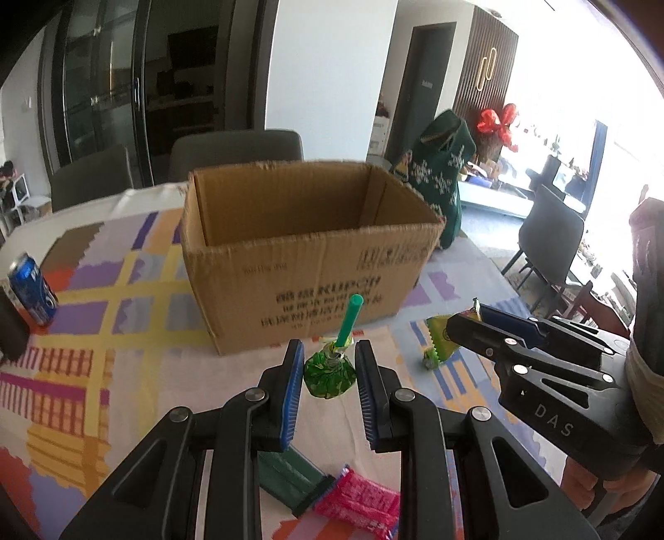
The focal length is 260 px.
closer to camera: the spot at pixel 515,180 or the spot at pixel 395,180? the spot at pixel 395,180
If you measured straight from the spot at pixel 460,309 to the spot at pixel 384,318 with a ruler, what would you get? No need to be exact. 13 cm
Depth check: is the spot at pixel 179,251 in front of the spot at pixel 377,162 from the camera's point of view? Write 1 for yes and 0 for no. 1
Which one is closer up, the spot at pixel 389,85 or the spot at pixel 384,318? the spot at pixel 384,318
How far off is the spot at pixel 515,180 from the spot at pixel 389,85? No need to be exact. 215 cm
Give me the depth of the spot at pixel 460,309. No need to be exact. 35 cm
